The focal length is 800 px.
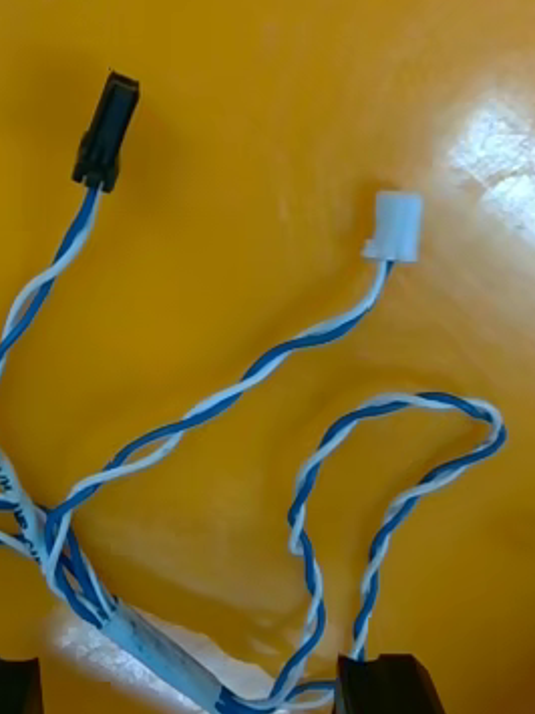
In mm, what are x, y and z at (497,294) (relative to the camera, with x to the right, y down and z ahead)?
(30, -8, 106)

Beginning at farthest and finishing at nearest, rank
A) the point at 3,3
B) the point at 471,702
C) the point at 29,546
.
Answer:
the point at 471,702 → the point at 29,546 → the point at 3,3

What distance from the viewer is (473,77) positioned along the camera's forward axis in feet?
0.31

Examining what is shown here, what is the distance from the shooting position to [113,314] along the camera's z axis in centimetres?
9.8

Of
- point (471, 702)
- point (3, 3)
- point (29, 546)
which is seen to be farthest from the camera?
point (471, 702)

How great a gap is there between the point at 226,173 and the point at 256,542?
0.173 ft

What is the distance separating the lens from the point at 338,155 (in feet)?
0.31

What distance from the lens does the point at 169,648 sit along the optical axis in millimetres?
117

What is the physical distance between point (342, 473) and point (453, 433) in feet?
0.05

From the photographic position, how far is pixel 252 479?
0.11 meters

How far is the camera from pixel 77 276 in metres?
0.10

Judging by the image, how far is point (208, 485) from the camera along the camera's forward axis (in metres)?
0.11

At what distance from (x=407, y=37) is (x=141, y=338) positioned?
0.158 feet

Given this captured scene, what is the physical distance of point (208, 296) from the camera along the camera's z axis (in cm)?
9.9

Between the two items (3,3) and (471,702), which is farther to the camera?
(471,702)

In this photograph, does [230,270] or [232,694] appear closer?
[230,270]

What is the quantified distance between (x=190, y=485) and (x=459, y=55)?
0.07 meters

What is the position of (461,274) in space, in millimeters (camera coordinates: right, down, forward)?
(25, -11, 104)

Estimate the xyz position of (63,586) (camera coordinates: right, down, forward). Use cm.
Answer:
(-2.7, 3.0, 10.6)

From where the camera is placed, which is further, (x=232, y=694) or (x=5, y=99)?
(x=232, y=694)

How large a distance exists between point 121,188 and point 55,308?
0.68 inches

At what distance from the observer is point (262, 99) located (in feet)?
0.30
